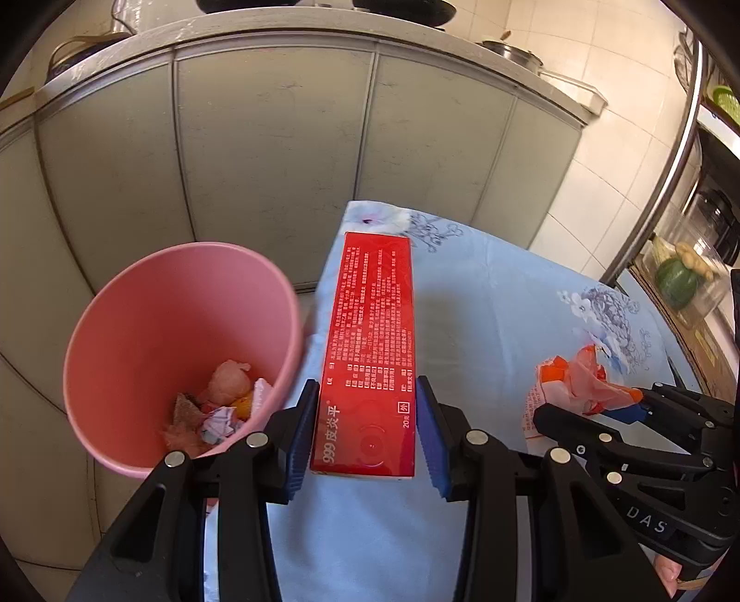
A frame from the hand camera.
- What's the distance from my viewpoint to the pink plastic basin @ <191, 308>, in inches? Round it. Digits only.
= 11
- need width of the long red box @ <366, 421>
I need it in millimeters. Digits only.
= 39
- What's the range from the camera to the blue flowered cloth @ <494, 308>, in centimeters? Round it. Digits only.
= 26
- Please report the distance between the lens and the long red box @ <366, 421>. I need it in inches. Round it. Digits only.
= 4
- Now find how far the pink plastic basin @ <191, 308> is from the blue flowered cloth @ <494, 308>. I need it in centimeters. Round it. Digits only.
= 33
